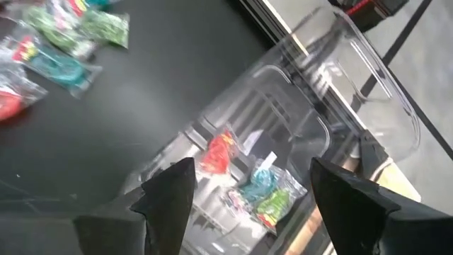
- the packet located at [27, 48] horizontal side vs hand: left
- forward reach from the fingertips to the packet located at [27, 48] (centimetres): 11.4
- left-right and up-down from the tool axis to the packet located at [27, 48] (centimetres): left 18.7 and up 5.1
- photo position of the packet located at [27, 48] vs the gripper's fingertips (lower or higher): higher
